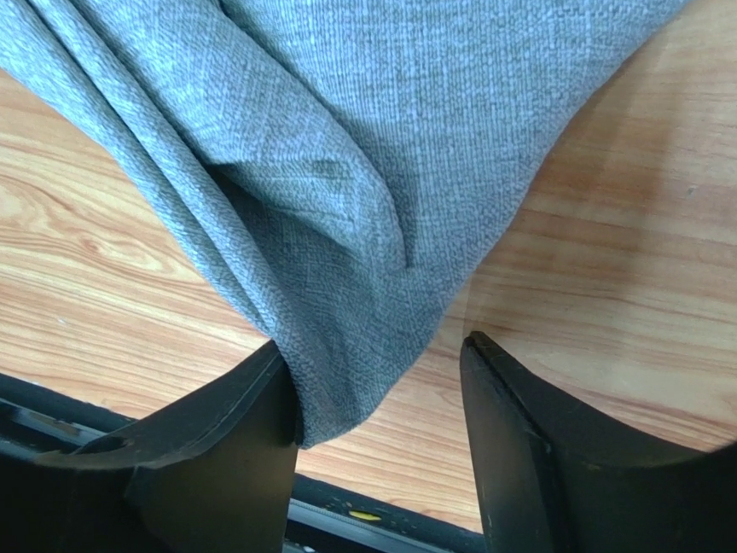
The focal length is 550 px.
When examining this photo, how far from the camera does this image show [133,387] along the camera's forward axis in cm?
21.0

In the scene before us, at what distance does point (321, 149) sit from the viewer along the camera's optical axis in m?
0.119

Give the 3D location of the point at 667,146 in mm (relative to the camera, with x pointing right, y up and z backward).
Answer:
(63, 28, -114)

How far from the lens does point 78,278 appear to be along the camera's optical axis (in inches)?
7.64

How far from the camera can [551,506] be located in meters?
0.068

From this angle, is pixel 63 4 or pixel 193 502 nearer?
pixel 193 502

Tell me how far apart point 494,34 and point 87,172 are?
12.9cm

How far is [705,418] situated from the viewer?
137 millimetres

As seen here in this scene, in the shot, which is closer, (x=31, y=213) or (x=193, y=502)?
(x=193, y=502)

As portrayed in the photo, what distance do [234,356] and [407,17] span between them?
4.70 inches

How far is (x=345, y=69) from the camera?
0.392ft

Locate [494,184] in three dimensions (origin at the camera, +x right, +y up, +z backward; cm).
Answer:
(2.7, 2.0, -11.8)

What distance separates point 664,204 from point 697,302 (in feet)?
0.085

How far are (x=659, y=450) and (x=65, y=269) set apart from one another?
19.2 cm

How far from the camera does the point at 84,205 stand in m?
0.178

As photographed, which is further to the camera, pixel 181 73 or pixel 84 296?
pixel 84 296

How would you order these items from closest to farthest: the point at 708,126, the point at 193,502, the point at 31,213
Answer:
the point at 193,502 < the point at 708,126 < the point at 31,213

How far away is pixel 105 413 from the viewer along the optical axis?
0.227 metres

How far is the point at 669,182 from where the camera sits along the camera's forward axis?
11.7cm

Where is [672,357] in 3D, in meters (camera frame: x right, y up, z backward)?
(0.076, -0.020, -0.133)

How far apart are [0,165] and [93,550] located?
0.570 feet

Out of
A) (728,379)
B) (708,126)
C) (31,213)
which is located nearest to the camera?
(708,126)

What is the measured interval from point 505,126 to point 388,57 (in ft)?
0.094
